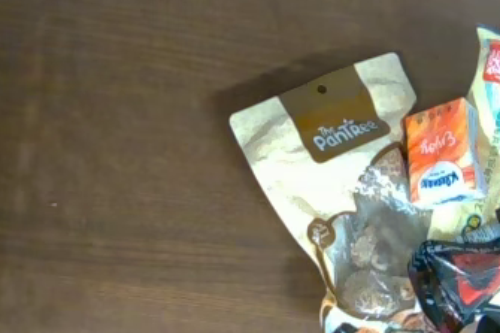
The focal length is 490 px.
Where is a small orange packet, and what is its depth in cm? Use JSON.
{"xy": [447, 175], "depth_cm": 35.1}
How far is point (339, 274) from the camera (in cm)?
36.5
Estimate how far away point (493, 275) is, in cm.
34.0
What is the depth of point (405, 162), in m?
0.374
